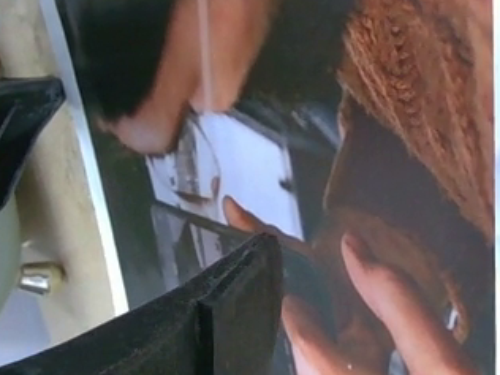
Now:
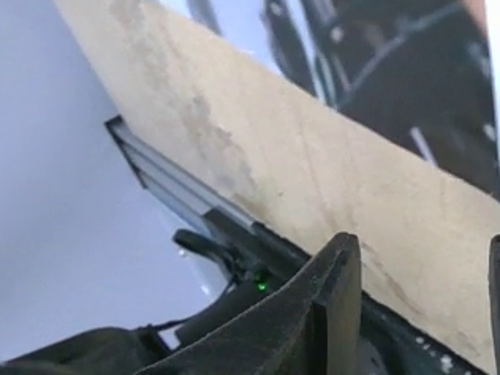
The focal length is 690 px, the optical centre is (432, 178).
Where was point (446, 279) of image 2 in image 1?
out of view
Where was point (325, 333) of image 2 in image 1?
on the gripper
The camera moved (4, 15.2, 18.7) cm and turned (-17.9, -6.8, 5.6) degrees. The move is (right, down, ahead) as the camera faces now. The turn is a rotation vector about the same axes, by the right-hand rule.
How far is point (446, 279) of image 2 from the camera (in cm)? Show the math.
Match in image 1: out of view, so can't triangulate
Depth by eye ≈ 23.5 cm
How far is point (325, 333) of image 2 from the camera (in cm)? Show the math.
Match in image 1: it moves with the camera, so can't triangulate
Depth by eye ≈ 9.6 cm
